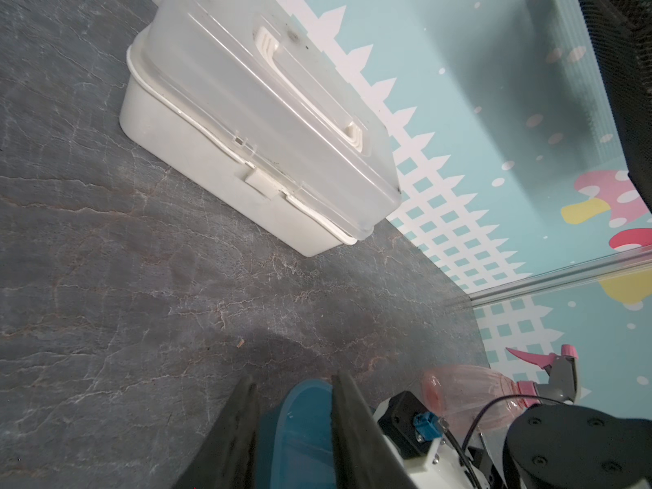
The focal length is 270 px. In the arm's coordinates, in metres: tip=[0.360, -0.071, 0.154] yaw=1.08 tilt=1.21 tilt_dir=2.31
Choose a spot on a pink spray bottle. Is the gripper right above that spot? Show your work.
Pink spray bottle: pixel (459, 388)
Going straight down, the gripper lands at: (150, 416)
Error right in the image ≈ 0.409 m
Error up in the image ≈ 0.046 m
Image right, in the arm's axes = (cos(yaw), sin(yaw)) = (cos(1.08), sin(1.08)) = (0.471, 0.882)
Image up, in the arm's axes = (-sin(yaw), cos(yaw)) = (-0.882, 0.471)
Move = error right * image right + error up * image up = 0.409 * (0.471, 0.882) + 0.046 * (-0.882, 0.471) = (0.152, 0.382) m
New position = tip + move = (0.360, -0.071) + (0.152, 0.382) = (0.512, 0.311) m
Distance to move = sqrt(0.152^2 + 0.382^2) = 0.411 m
Lined up (within 0.02 m)? 0.411 >= 0.02, so no
